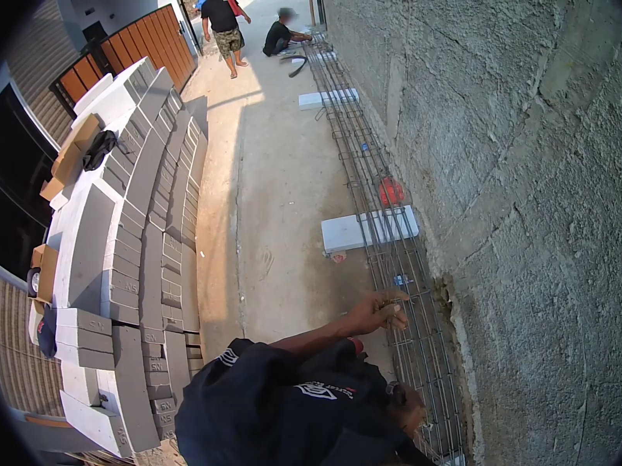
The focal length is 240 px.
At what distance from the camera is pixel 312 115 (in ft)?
6.829

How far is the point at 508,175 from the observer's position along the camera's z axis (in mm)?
543

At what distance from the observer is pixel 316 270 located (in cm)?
150.3

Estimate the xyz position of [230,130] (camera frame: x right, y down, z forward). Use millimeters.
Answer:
(-845, -1055, 2226)

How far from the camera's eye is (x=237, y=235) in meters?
1.691

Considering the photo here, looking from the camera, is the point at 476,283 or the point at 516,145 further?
the point at 476,283

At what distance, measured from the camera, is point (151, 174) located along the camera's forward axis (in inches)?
47.61

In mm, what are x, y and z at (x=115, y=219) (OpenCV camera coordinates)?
(-978, -61, 899)

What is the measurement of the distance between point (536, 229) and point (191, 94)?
12.901 feet

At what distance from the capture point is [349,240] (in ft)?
4.842

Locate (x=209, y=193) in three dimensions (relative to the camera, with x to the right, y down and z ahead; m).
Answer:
(-0.868, -0.336, 1.904)

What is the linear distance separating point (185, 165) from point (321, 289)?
4.771 feet

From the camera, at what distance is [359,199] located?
1.560 metres

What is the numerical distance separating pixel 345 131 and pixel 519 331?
1842 millimetres

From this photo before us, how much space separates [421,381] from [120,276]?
1598mm

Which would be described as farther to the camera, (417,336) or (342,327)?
(417,336)

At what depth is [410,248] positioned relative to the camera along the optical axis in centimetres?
135.2

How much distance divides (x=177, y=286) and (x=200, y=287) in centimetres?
24.2

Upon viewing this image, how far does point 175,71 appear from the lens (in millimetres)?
2437

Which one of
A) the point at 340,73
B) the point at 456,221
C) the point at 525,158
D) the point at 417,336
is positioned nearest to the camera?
the point at 525,158

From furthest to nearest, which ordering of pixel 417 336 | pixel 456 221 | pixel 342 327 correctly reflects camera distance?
pixel 417 336 > pixel 456 221 > pixel 342 327

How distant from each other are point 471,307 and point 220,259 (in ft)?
5.234

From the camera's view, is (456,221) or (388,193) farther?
(388,193)
